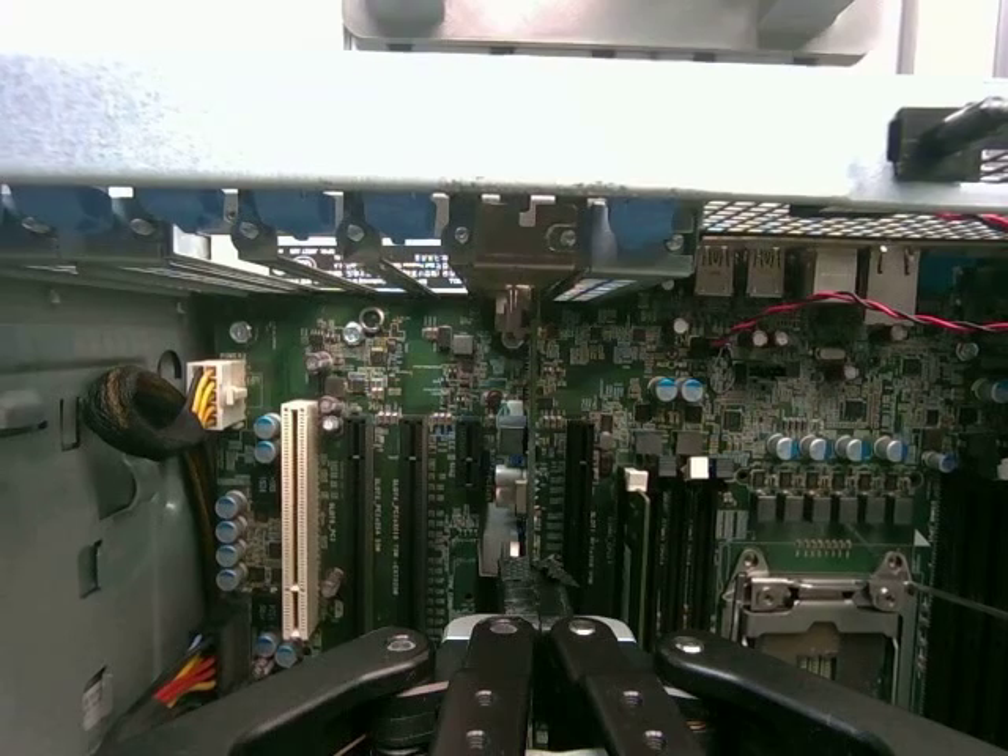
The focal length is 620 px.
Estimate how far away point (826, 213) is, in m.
0.100
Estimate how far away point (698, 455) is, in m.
0.228
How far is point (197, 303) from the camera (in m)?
0.224
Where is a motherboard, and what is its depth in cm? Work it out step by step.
Position in the image: (690, 471)
Opposite edges: (218, 446), (938, 484)
Size in the image = sqrt((938 - 218)^2 + (484 - 446)^2) = 721 px
Real size ≈ 27.2 cm
Distance from the camera = focal length * real size / size in the image = 620 * 27.2 / 721 = 23.4 cm
